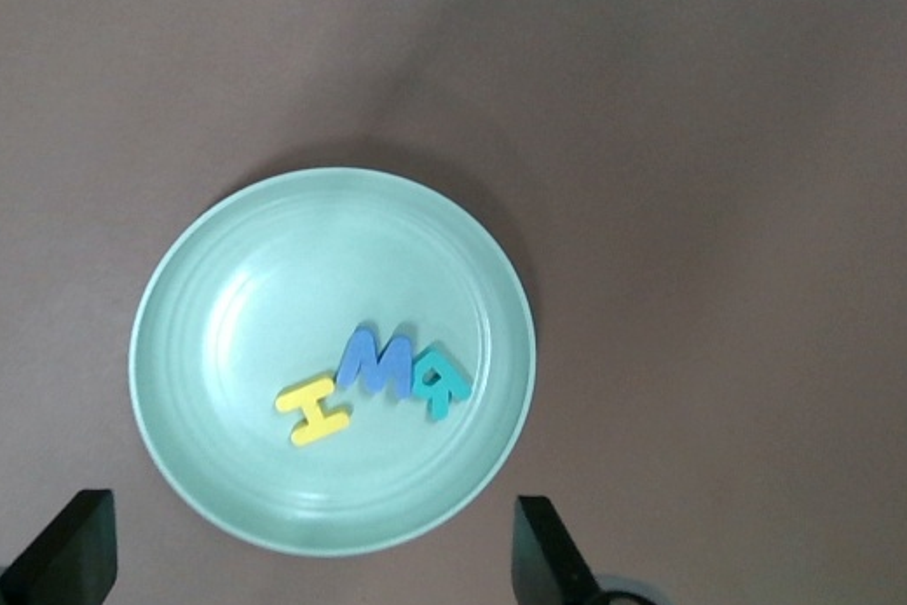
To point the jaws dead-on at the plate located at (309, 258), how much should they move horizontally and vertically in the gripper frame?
Left 0.015 m and up 0.054 m.
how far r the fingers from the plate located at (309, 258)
Approx. 0.190 m.
